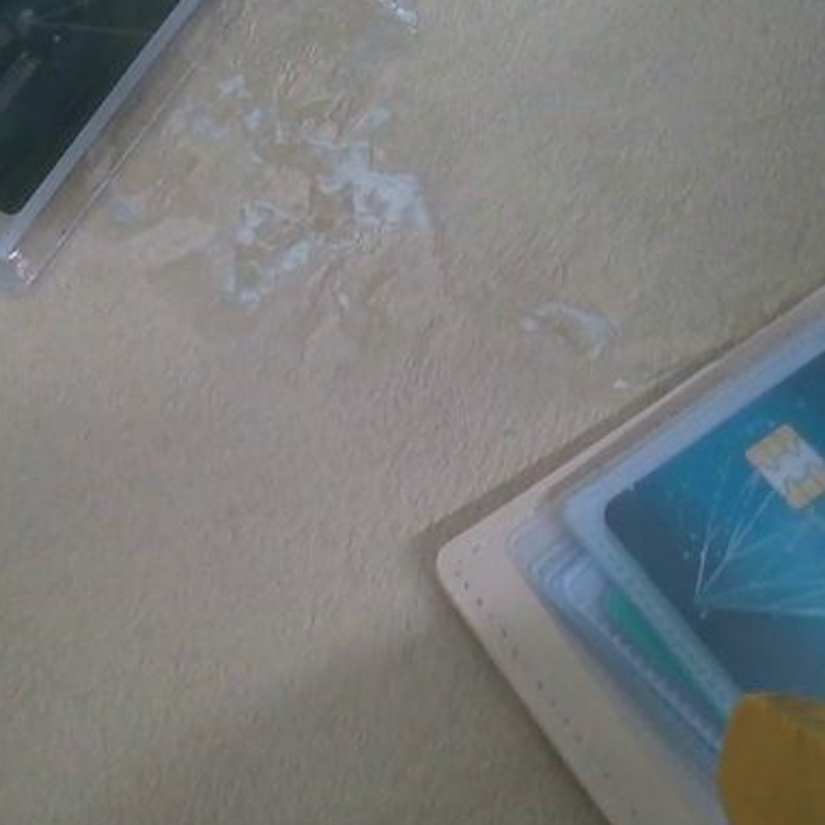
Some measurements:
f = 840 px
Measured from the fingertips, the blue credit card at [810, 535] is 8 cm away.
